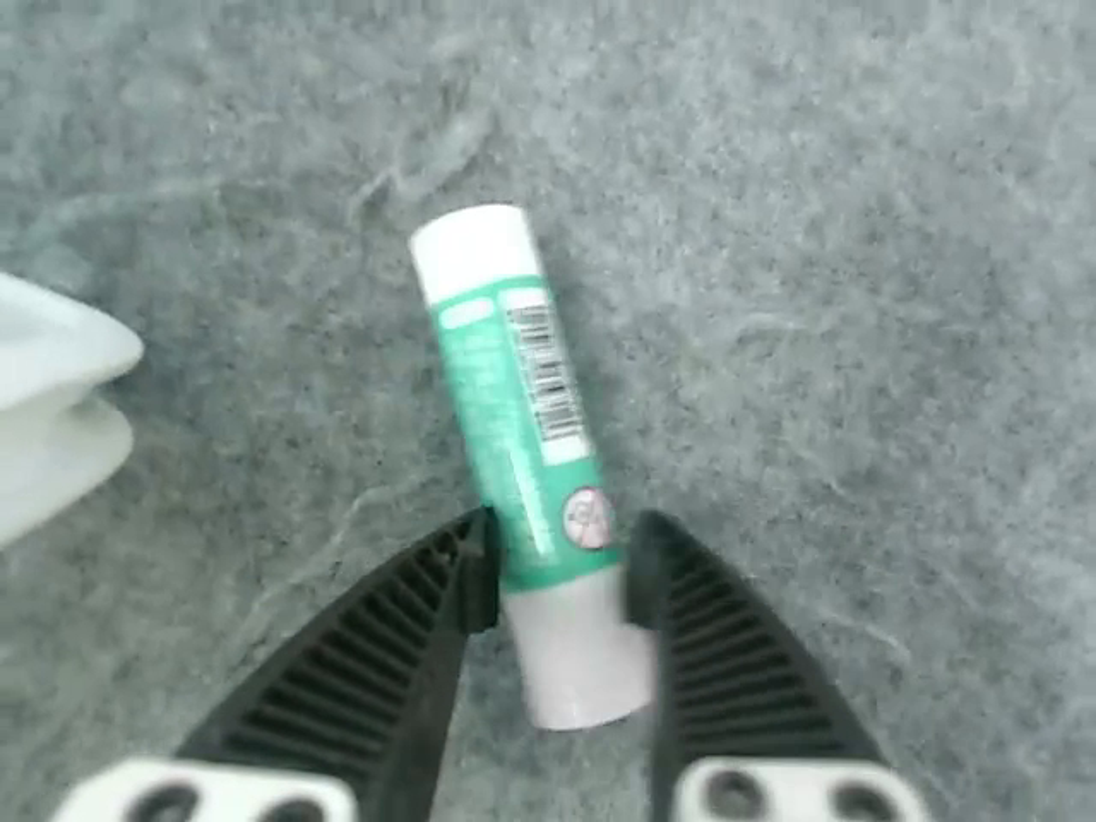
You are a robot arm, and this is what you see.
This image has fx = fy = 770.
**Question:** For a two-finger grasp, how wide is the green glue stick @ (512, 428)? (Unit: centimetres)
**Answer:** About 2.0 cm.

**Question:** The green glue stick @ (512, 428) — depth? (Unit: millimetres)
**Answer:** About 123 mm.

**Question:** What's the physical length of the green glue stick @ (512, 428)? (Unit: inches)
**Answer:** About 3.3 in.

